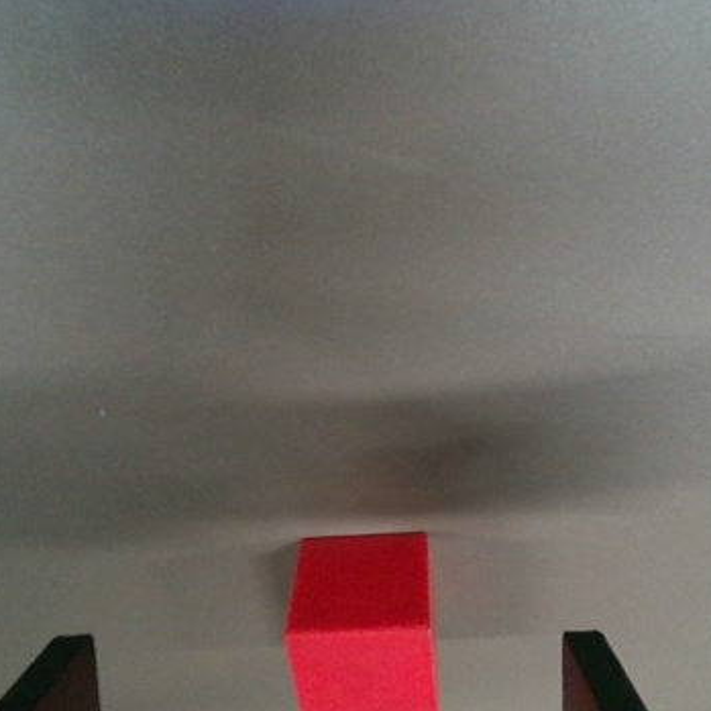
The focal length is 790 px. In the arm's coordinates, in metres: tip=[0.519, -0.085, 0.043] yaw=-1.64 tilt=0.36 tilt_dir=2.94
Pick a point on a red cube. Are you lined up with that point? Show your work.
Red cube: at (359, 634)
Going straight down, the gripper lands at: (348, 499)
Offset right in the picture ≈ 0.004 m
Offset up in the picture ≈ -0.014 m
Picture right, in the arm's axes = (cos(yaw), sin(yaw)) = (cos(-1.64), sin(-1.64)) = (-0.069, -0.998)
Picture up, in the arm's axes = (-sin(yaw), cos(yaw)) = (0.998, -0.069)
Move = offset right * picture right + offset up * picture up = 0.004 * (-0.069, -0.998) + (-0.014) * (0.998, -0.069) = (-0.014, -0.003) m
Target = tip + move = (0.519, -0.085) + (-0.014, -0.003) = (0.505, -0.088) m
Distance to move = sqrt((-0.014)^2 + (-0.003)^2) = 0.014 m
Lined up (within 0.02 m)? 0.014 < 0.02, so yes
